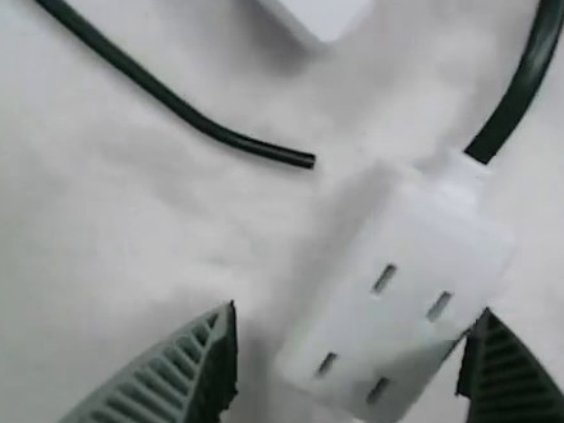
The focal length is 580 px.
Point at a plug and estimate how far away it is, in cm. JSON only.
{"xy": [415, 280], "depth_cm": 11.7}
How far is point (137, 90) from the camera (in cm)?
11.8
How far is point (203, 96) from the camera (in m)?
0.117
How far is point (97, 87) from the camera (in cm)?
11.8
